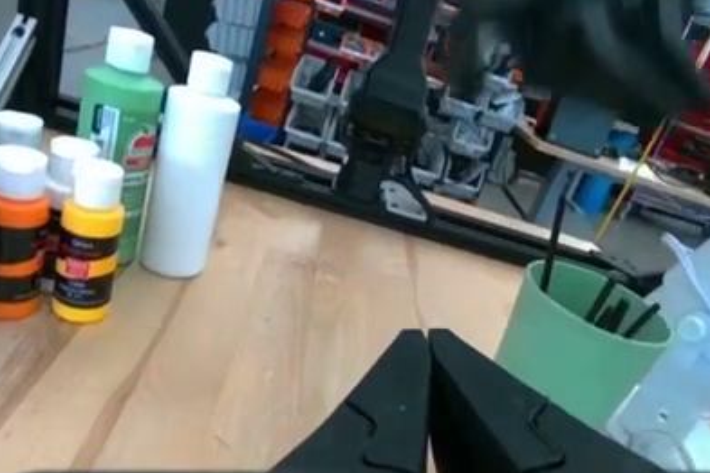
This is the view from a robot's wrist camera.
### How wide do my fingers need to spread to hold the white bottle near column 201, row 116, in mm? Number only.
48

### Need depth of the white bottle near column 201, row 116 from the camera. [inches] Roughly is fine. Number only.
15

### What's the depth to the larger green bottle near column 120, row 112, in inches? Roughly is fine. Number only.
15

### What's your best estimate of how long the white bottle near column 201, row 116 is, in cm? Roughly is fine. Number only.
16

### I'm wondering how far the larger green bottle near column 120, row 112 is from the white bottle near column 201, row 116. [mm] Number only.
50

